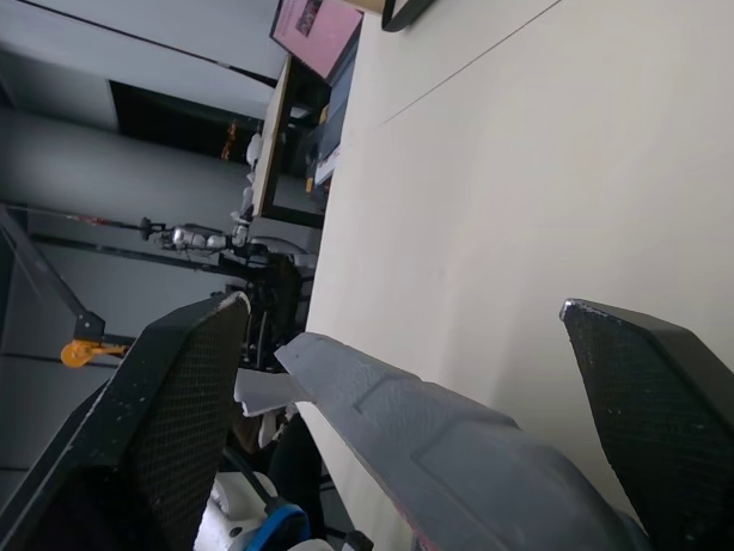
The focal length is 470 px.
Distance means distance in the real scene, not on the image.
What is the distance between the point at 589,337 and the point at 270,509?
267 mm

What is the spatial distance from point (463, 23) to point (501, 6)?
5.6 cm

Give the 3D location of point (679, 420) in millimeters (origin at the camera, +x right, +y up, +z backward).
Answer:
(43, -20, -64)

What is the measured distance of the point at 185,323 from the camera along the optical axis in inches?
2.89

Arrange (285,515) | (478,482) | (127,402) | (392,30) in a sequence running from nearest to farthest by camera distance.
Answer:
1. (127,402)
2. (478,482)
3. (285,515)
4. (392,30)

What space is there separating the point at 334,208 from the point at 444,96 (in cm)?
35.1

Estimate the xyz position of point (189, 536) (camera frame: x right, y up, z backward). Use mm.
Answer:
(-27, -40, -71)

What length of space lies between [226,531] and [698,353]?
0.960ft

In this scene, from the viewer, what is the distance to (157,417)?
0.060 meters

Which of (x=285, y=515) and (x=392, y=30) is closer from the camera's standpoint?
(x=285, y=515)

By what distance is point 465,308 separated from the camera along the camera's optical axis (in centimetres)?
27.8

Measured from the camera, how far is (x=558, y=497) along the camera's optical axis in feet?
0.264

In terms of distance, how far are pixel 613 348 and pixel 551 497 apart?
0.028 meters

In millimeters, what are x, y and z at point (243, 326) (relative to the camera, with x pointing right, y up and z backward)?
(-26, -11, -98)

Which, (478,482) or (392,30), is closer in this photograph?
(478,482)

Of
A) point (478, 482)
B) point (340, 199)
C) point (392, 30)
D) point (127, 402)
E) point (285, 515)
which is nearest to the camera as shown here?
point (127, 402)

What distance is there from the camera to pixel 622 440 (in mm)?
78

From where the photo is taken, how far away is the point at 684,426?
0.063 meters

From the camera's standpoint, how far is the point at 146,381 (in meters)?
0.061

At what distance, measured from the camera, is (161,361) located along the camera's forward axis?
65mm

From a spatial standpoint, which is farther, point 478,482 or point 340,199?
point 340,199

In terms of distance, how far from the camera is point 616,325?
0.078 meters

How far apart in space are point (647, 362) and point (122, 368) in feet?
0.250
